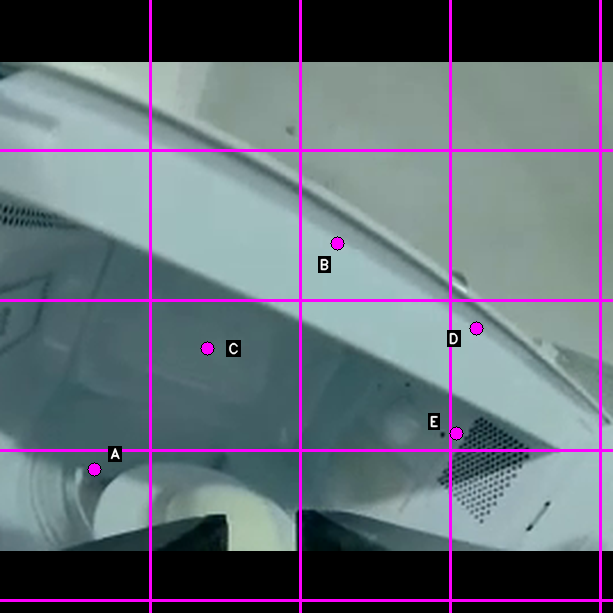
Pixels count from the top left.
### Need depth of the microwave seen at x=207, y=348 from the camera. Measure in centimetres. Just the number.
34.4

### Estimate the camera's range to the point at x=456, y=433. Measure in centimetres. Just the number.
22.8

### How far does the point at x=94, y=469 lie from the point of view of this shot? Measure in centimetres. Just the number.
19.5

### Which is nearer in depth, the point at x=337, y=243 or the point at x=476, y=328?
point at x=337, y=243

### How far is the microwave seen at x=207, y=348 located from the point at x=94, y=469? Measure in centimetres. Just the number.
17.0

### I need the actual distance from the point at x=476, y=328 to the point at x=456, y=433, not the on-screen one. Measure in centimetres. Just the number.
14.8

